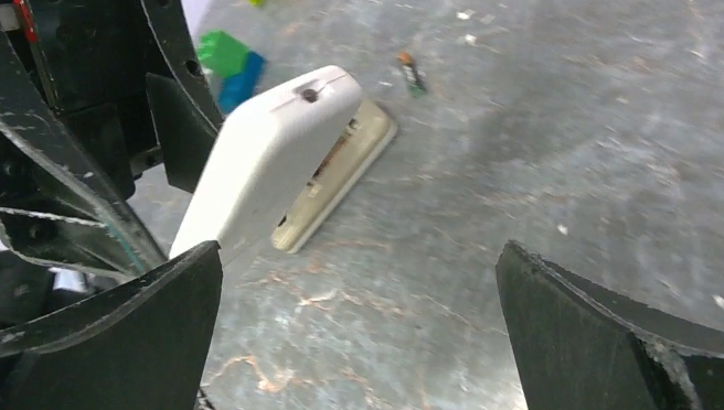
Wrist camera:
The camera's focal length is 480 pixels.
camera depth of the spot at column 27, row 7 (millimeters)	177
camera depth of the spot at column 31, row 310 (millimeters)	435
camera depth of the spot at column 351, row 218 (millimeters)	347
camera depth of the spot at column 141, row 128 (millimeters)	238
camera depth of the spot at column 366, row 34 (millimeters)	416
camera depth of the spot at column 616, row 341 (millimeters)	79
